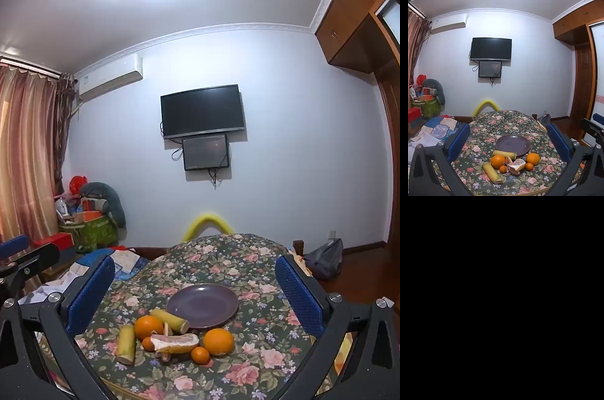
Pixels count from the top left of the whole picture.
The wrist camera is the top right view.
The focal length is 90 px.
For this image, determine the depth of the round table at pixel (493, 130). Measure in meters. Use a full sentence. Measured from the camera, the round table at pixel (493, 130) is 0.674m away.
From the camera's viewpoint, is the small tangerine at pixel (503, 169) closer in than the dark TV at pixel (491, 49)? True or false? True.
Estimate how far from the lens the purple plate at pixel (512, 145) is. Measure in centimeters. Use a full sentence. The range from the camera to the purple plate at pixel (512, 145) is 49.1cm.
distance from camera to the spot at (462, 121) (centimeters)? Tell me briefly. The spot at (462, 121) sits 104.8cm from the camera.
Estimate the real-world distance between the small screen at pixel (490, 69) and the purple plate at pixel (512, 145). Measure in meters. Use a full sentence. A straight line from the small screen at pixel (490, 69) to the purple plate at pixel (512, 145) would be 1.326m long.
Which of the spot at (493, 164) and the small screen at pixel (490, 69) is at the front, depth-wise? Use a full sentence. From the camera's viewpoint, the closer of the spot at (493, 164) and the small screen at pixel (490, 69) is the spot at (493, 164).
